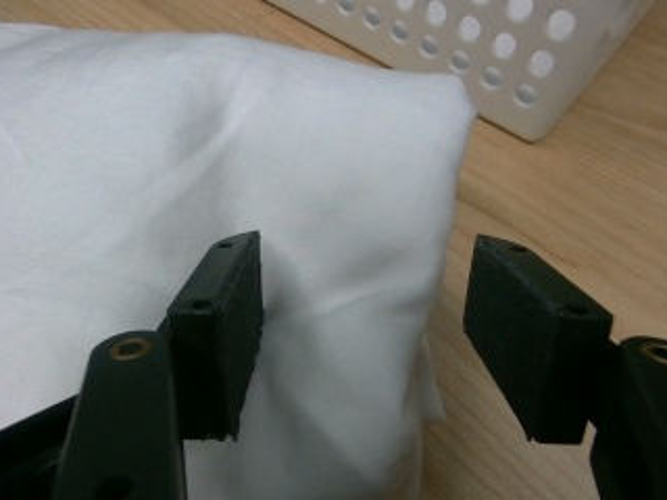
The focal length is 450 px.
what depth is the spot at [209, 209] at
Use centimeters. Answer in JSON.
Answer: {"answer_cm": 12.2}
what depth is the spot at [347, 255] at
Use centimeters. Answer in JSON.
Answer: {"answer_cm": 11.1}
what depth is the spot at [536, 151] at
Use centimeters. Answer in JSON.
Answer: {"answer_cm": 19.4}
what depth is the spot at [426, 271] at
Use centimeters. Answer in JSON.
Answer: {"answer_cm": 10.8}
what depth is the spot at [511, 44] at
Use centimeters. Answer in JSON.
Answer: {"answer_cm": 16.8}
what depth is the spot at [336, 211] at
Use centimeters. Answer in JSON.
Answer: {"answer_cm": 12.0}
